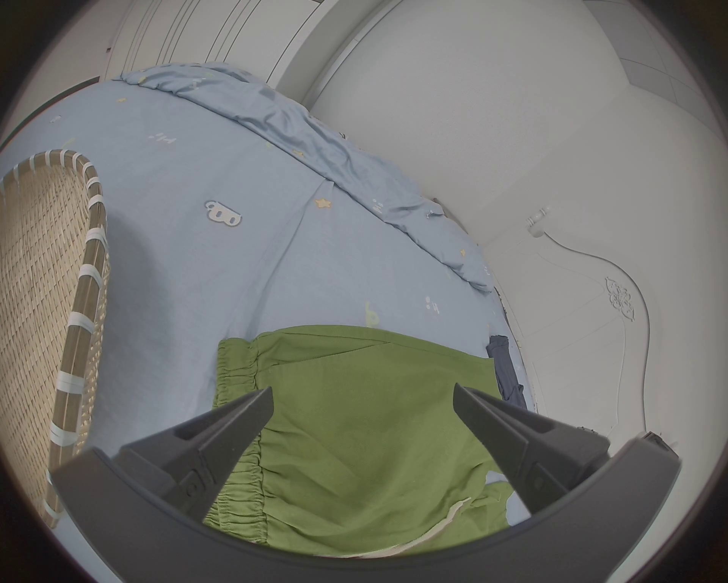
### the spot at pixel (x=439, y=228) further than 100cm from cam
No.

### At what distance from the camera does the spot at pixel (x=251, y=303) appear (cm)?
17.3cm.

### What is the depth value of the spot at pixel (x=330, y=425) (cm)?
14.5cm.

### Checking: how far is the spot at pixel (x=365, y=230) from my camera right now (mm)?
395mm.

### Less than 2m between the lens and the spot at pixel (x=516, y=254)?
Yes.

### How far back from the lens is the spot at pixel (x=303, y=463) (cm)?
11.1cm.

